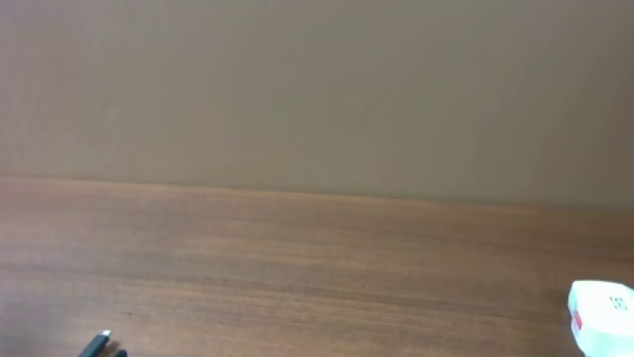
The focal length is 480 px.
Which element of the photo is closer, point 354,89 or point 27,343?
point 27,343

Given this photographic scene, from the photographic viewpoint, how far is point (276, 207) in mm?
617

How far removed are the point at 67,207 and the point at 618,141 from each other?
0.696 meters

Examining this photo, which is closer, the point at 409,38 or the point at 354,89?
the point at 409,38

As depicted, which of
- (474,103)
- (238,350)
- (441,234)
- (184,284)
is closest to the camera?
(238,350)

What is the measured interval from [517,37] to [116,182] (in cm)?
58.1

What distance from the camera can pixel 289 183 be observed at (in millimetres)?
659

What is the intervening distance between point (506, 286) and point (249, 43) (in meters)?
0.410

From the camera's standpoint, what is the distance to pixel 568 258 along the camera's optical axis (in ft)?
1.538

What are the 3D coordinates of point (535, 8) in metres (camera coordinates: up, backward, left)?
(0.186, -0.507, -0.239)

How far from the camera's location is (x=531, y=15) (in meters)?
0.511

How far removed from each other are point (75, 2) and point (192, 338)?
47.4 centimetres

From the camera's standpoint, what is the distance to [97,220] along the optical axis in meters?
0.605

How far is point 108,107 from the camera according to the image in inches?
26.86

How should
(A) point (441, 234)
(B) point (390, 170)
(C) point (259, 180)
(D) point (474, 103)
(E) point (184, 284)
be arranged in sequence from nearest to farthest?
1. (E) point (184, 284)
2. (A) point (441, 234)
3. (D) point (474, 103)
4. (B) point (390, 170)
5. (C) point (259, 180)

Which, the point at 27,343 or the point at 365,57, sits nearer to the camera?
the point at 27,343

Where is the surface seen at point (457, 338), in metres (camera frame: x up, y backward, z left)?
(-0.129, -0.366, -0.114)

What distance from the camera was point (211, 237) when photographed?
549 millimetres

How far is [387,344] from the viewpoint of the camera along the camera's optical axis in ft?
1.201

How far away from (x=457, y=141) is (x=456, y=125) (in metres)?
0.021

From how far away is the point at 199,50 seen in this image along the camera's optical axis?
2.035 feet

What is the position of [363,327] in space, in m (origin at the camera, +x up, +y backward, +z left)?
(-0.124, -0.387, -0.039)

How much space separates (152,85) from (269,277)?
0.334 metres
